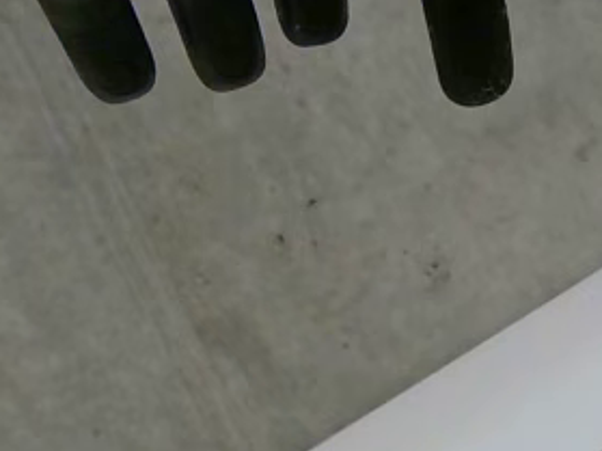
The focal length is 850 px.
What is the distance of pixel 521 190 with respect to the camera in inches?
29.55

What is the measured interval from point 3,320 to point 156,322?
0.096 metres

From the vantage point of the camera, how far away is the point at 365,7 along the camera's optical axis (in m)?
0.719

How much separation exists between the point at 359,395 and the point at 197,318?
14.0cm

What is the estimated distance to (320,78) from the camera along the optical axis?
0.694 m

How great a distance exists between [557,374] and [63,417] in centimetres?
33.1

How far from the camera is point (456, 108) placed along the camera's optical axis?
29.02 inches

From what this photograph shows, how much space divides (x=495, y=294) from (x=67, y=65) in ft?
1.247

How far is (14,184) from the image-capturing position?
1.972ft

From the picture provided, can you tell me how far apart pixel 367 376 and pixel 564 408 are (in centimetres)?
20.7

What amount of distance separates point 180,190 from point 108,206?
0.166 feet

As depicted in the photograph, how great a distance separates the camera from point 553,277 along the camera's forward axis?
0.750 meters

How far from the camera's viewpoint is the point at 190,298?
630mm

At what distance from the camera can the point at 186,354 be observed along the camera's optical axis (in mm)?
623

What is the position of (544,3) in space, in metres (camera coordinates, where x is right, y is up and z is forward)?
(0.232, 0.213, 0.792)

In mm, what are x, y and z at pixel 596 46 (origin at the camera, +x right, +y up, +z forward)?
(290, 178, 808)

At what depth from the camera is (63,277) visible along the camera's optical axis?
60.3 cm

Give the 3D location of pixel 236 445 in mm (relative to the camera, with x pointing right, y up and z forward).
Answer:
(-45, -160, 626)
